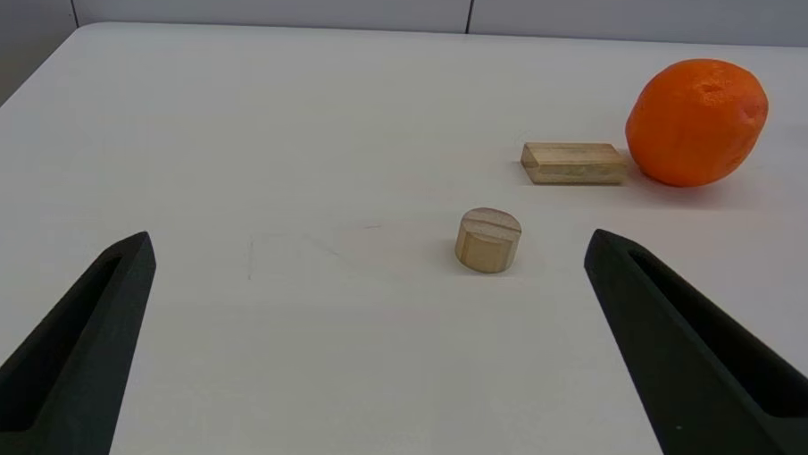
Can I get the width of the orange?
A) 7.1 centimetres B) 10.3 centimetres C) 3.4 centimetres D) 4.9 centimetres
A

